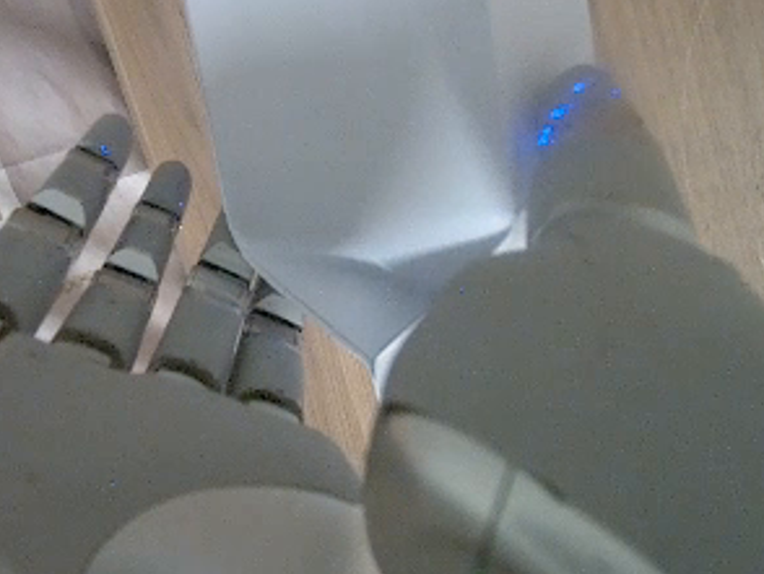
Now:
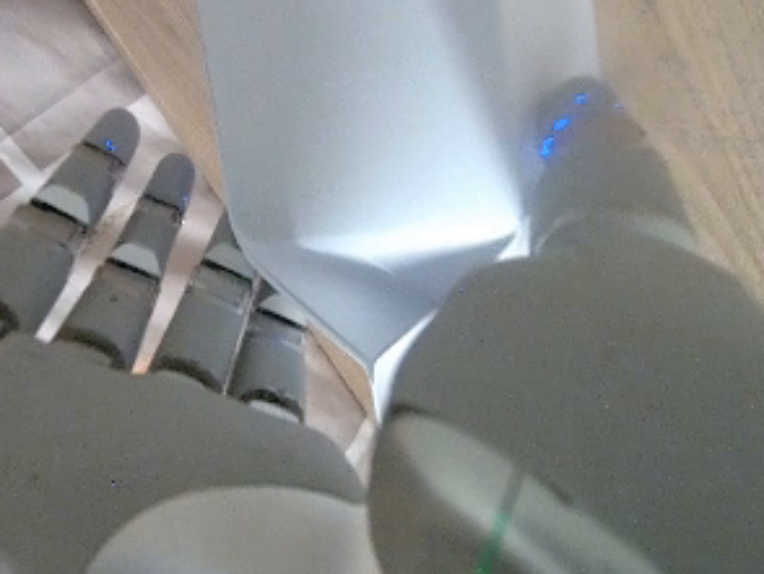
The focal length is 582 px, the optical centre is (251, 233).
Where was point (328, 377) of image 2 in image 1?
hidden
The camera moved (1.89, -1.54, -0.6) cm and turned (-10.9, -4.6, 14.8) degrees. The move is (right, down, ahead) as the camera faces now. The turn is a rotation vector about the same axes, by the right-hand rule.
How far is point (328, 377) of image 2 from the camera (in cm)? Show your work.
Match in image 1: hidden, so can't triangulate
Estimated depth ≈ 58.5 cm
